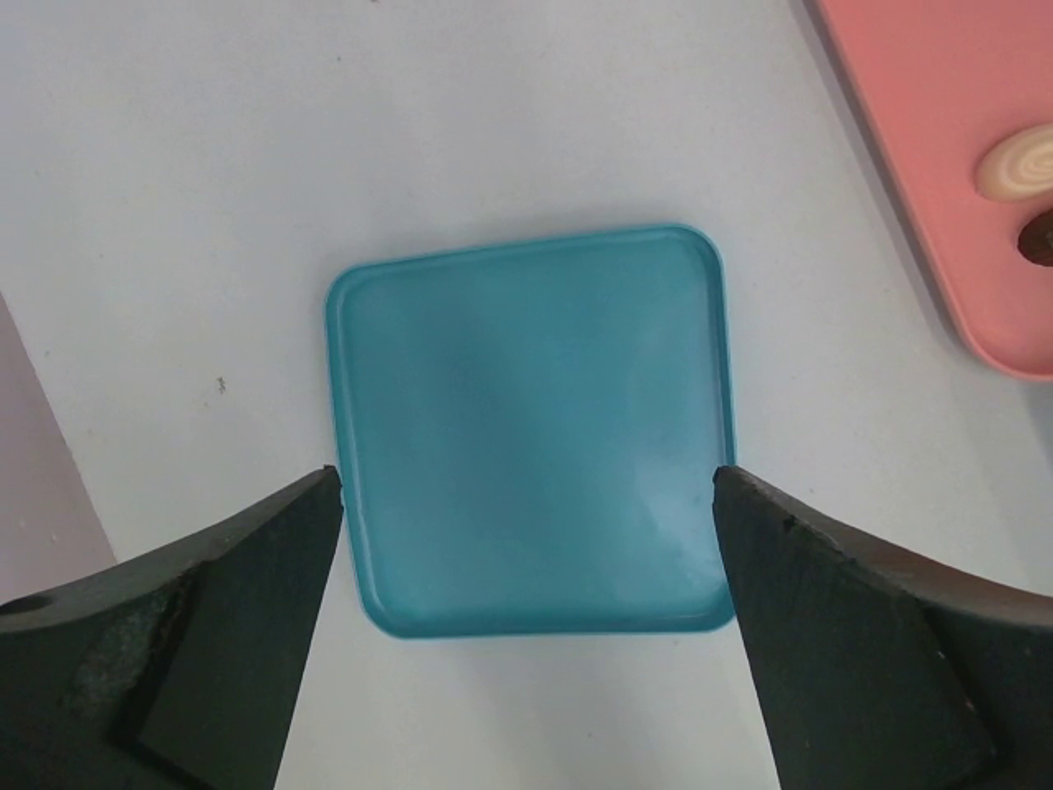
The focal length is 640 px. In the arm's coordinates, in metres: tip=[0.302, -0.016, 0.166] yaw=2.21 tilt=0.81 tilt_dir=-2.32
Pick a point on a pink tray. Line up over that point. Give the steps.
Pink tray: pixel (951, 74)
Going straight down, the gripper lands at: (591, 408)
Offset right in the image: about 0.146 m
Offset up in the image: about 0.137 m
Image right, in the arm's axes = (cos(yaw), sin(yaw)) = (cos(2.21), sin(2.21)) = (-0.597, 0.803)
Image up, in the arm's axes = (-sin(yaw), cos(yaw)) = (-0.803, -0.597)
Move = offset right * image right + offset up * image up = 0.146 * (-0.597, 0.803) + 0.137 * (-0.803, -0.597) = (-0.197, 0.035) m
Goal = tip + move = (0.302, -0.016) + (-0.197, 0.035) = (0.105, 0.019) m
Distance to move = sqrt((-0.197)^2 + 0.035^2) = 0.200 m
Already lined up (within 0.02 m)? 0.200 >= 0.02, so no
